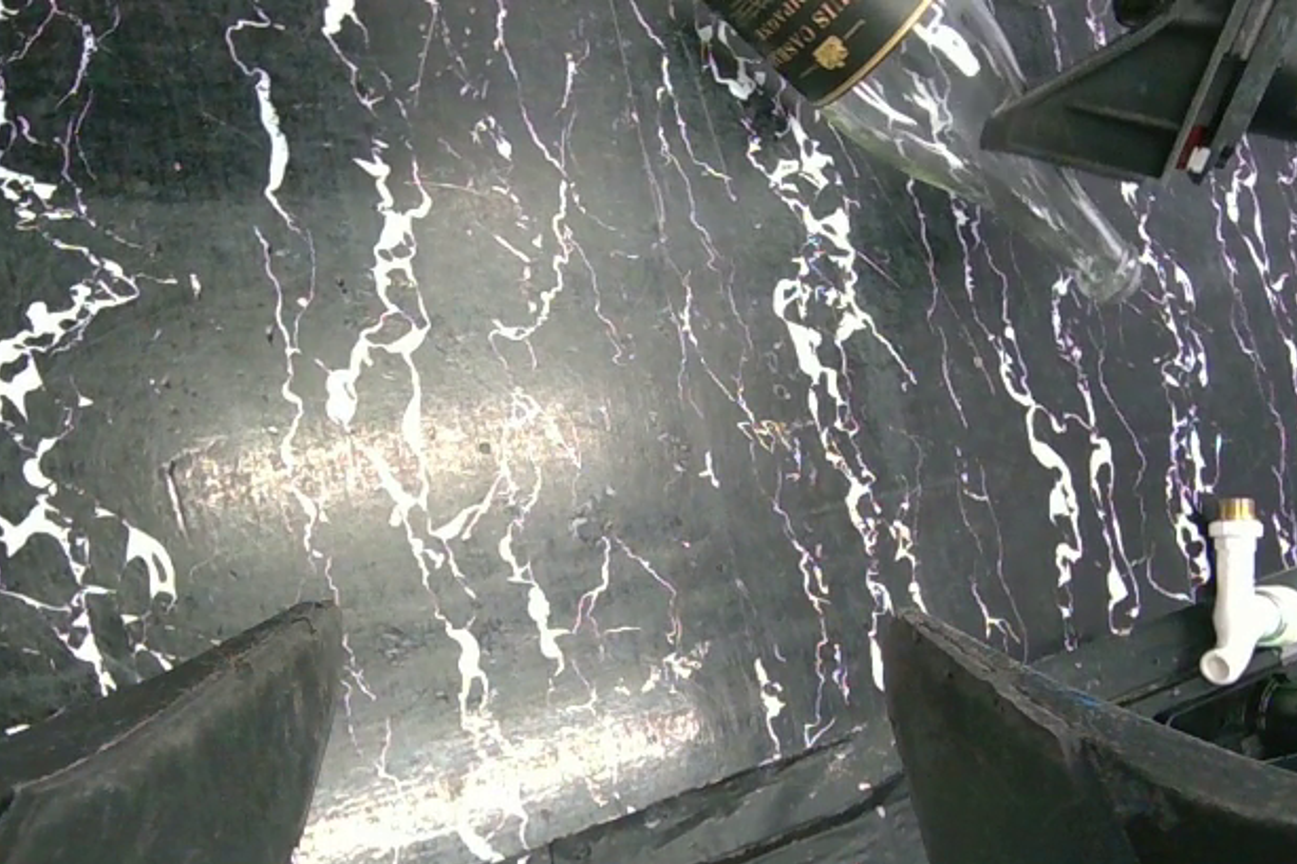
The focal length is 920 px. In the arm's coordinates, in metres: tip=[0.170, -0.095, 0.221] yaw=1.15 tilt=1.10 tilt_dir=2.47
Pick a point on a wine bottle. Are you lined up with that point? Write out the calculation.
Wine bottle: pixel (905, 68)
Where the gripper would land if lowered vertically: (364, 647)
Error right in the picture ≈ 0.198 m
Error up in the picture ≈ 0.244 m
Picture right, in the arm's axes = (cos(yaw), sin(yaw)) = (cos(1.15), sin(1.15)) = (0.408, 0.913)
Picture up, in the arm's axes = (-sin(yaw), cos(yaw)) = (-0.913, 0.408)
Move = error right * picture right + error up * picture up = 0.198 * (0.408, 0.913) + 0.244 * (-0.913, 0.408) = (-0.142, 0.280) m
Goal = tip + move = (0.170, -0.095) + (-0.142, 0.280) = (0.028, 0.185) m
Distance to move = sqrt((-0.142)^2 + 0.280^2) = 0.314 m
Lined up (within 0.02 m)? 0.314 >= 0.02, so no
